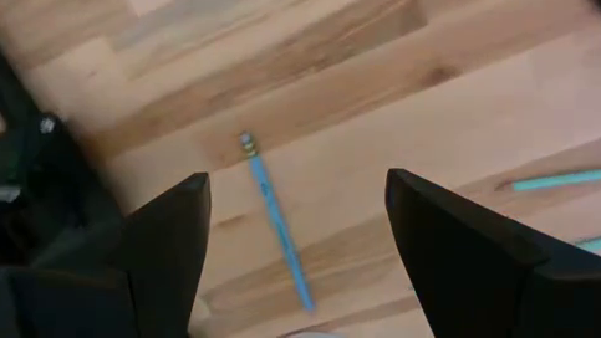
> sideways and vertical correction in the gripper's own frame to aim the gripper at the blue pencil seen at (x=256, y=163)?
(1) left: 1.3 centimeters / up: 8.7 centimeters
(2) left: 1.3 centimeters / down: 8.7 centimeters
(2)
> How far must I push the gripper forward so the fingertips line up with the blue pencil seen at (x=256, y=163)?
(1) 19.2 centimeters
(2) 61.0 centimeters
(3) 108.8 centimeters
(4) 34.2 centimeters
(1)
